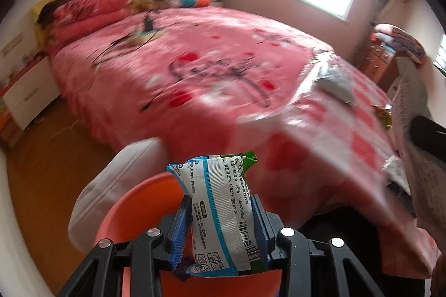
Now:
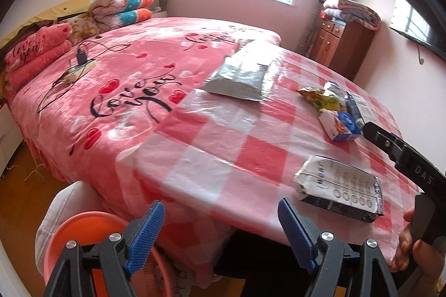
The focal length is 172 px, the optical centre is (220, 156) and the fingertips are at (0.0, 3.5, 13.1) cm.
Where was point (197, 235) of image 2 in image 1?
[290, 212]
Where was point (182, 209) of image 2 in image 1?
[297, 181]
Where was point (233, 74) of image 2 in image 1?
[336, 78]
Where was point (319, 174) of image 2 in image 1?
[397, 169]
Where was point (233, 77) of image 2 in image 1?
[337, 81]
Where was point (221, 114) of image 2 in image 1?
[334, 107]
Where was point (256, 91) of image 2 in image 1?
[351, 98]
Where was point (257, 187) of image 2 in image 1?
[364, 170]
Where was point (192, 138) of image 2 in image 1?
[320, 120]
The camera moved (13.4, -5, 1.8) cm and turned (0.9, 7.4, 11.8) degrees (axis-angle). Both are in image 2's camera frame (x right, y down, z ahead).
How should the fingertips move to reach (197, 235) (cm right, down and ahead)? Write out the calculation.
Same point in image 1: (290, 212)
Lens distortion: too large to triangulate
Depth by eye: about 25.0 cm
Right of the camera: about -3.6 cm
Down from the camera: about 12.5 cm
From the fingertips = (right, down, depth) - fingertips = (-3.6, 12.5, 25.0) - (0.0, 3.5, 13.1) = (-3.6, 9.0, 11.9) cm
Between the fingers? no
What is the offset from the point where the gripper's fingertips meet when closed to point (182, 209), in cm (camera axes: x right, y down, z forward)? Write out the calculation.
Same point in image 1: (297, 181)
Lens distortion: too large to triangulate
Depth by eye: about 21.8 cm
Right of the camera: about -5.1 cm
Down from the camera: about 7.1 cm
From the fingertips = (right, down, depth) - fingertips = (-5.1, 7.1, 21.8) - (0.0, 3.5, 13.1) = (-5.1, 3.6, 8.7) cm
Between the fingers? no
